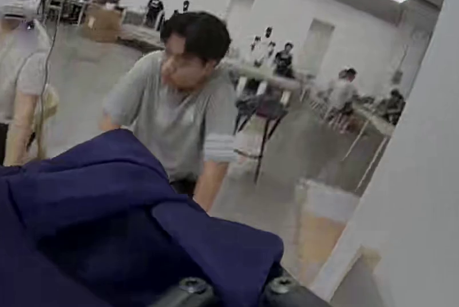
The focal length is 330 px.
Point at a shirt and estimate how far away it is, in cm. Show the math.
Position in the image: (187, 131)
Endpoints: (136, 62), (232, 159)
Size in pixels = √((232 − 136)² + (159 − 62)²) = 136 px
Physical size ≈ 50.6 cm
Distance from the camera = focal length × physical size / size in pixels = 330 × 50.6 / 136 = 122.8 cm
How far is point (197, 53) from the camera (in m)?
0.982
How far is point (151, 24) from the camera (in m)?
7.827
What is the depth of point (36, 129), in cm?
126.5
